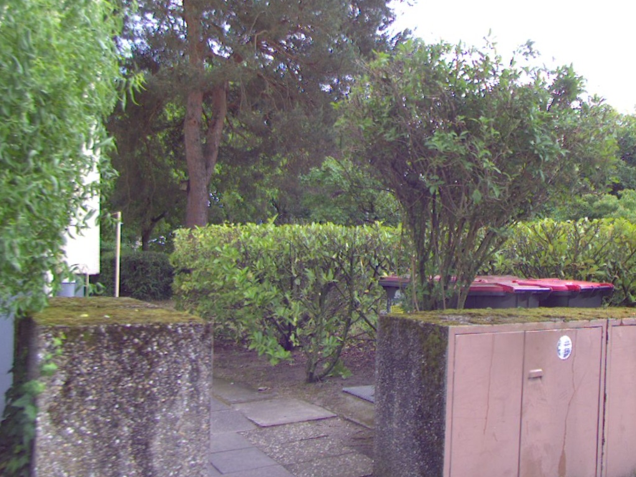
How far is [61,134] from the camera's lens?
2518mm

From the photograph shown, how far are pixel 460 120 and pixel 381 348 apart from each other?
1492mm

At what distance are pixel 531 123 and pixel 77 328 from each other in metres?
2.66

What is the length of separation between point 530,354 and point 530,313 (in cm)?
26

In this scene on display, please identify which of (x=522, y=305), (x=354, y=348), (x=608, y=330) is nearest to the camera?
(x=608, y=330)

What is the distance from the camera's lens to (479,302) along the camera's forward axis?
171 inches

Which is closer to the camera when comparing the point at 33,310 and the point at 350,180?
the point at 33,310

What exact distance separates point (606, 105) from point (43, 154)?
363 cm

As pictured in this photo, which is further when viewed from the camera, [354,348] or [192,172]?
[192,172]

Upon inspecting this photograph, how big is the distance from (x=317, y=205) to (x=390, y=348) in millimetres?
6846

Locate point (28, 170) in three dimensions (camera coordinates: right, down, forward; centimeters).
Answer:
(-112, -25, 245)

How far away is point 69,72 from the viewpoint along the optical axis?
9.17ft

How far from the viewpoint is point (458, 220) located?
429 cm

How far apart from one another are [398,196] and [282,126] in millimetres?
9214

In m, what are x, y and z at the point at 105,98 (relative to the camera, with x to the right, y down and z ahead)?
(-1.12, -0.71, 3.35)

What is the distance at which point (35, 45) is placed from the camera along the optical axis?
2.62 metres

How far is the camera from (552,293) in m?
4.52

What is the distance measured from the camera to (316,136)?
13542 mm

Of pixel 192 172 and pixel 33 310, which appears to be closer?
pixel 33 310

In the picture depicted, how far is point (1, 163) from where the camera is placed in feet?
8.23

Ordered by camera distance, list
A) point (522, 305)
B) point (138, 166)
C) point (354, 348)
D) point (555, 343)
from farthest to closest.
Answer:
point (138, 166) > point (354, 348) > point (522, 305) > point (555, 343)

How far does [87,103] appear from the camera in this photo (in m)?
3.11

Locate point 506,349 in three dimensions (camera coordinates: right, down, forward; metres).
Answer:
(1.02, 0.58, 3.25)
